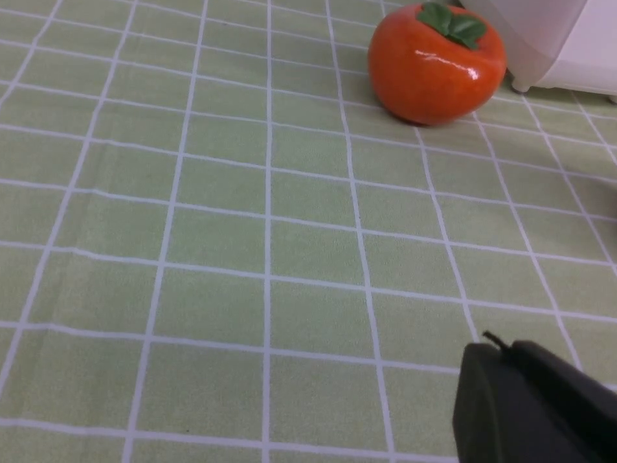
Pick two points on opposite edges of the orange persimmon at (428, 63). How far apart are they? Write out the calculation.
Actual size ≈ 8.4 cm
Edges: (369, 72), (505, 53)
Size in pixels = √((505 - 369)² + (72 - 53)²) = 137 px
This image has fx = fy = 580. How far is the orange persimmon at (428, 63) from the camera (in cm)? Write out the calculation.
Depth = focal length · actual size / size in pixels = 580 · 8.4 / 137 = 35.6 cm
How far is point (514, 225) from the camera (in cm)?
33.2
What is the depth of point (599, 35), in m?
0.386
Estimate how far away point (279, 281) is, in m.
0.269
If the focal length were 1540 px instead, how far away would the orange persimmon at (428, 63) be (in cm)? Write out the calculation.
Depth = focal length · actual size / size in pixels = 1540 · 8.4 / 137 = 94.4 cm
